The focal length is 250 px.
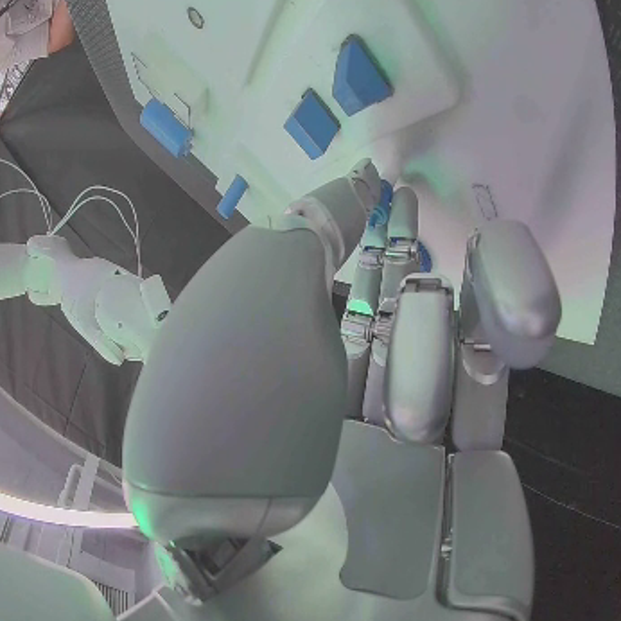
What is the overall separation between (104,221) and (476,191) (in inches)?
55.43

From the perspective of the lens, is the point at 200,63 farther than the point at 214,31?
Yes

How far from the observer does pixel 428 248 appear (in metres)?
0.154

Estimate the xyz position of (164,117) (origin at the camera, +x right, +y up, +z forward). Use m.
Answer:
(-0.168, 0.169, 0.209)

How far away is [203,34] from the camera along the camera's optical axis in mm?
95

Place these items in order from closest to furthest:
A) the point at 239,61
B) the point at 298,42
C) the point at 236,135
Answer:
the point at 298,42
the point at 239,61
the point at 236,135

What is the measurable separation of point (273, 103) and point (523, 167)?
0.135 metres

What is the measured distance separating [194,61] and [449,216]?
191mm

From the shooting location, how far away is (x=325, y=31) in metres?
0.068

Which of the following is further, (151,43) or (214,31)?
(151,43)

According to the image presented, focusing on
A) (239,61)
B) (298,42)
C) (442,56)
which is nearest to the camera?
(442,56)

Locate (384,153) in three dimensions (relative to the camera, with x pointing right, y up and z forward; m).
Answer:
(0.039, 0.065, 0.111)

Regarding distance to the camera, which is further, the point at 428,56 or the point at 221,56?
the point at 221,56

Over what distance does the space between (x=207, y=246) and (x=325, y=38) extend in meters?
1.313

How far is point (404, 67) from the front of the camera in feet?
0.210

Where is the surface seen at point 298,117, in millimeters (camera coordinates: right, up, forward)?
(-6, 70, 96)

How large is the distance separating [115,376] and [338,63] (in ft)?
4.751

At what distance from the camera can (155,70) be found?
129mm

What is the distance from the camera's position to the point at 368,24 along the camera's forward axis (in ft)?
0.190

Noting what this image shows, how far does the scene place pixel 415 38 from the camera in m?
0.054

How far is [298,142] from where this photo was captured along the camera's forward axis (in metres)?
0.106

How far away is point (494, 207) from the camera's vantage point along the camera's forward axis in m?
0.093

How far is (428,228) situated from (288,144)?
0.105 metres
